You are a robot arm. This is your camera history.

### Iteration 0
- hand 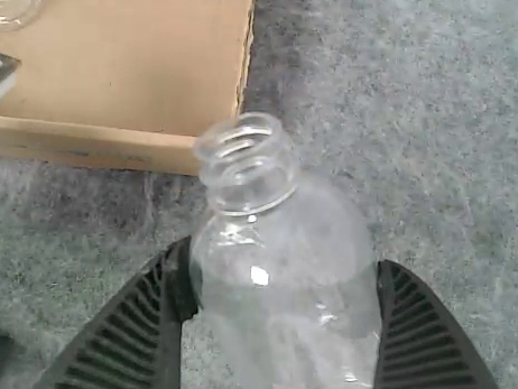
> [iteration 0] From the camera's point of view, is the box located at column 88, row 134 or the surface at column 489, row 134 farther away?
the surface at column 489, row 134

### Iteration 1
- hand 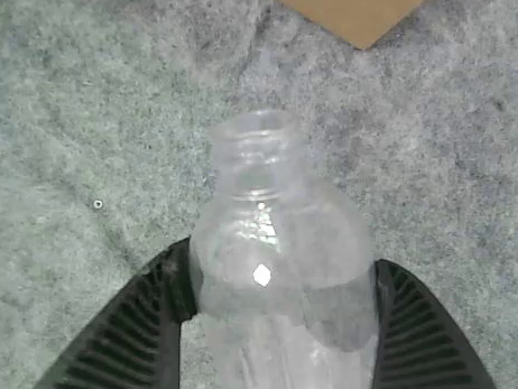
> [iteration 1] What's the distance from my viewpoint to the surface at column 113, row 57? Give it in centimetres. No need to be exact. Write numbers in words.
seventeen centimetres
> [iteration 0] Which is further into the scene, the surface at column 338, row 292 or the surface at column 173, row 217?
the surface at column 173, row 217
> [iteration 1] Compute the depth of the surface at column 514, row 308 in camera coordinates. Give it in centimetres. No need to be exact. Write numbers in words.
eighteen centimetres
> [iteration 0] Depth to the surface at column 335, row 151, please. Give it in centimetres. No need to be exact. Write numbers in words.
twenty-four centimetres
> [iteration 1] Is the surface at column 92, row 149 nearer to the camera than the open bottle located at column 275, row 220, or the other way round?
the open bottle located at column 275, row 220
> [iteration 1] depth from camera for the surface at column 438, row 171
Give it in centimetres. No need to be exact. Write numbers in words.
eighteen centimetres
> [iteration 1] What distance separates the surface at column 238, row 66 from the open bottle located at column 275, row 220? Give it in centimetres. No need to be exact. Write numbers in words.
seven centimetres
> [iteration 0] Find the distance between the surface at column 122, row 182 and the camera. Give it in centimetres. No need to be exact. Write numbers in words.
twenty-four centimetres
